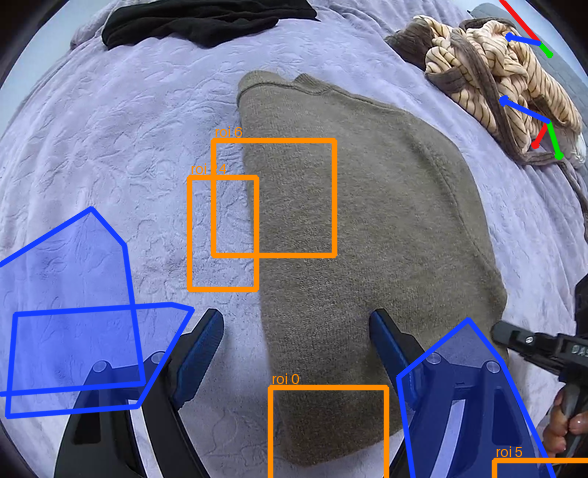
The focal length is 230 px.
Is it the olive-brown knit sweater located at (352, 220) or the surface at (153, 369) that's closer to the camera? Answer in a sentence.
The surface at (153, 369) is nearer the lens.
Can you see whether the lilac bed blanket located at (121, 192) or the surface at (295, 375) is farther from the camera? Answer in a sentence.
My answer is the lilac bed blanket located at (121, 192).
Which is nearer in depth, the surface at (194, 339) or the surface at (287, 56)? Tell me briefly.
Should be the surface at (194, 339).
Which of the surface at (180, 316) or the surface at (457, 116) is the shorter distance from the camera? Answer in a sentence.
The surface at (180, 316) sits closer.
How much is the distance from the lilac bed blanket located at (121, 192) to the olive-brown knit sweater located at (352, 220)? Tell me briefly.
Just about 170 millimetres.
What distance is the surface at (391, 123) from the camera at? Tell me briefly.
Maybe 143 millimetres.
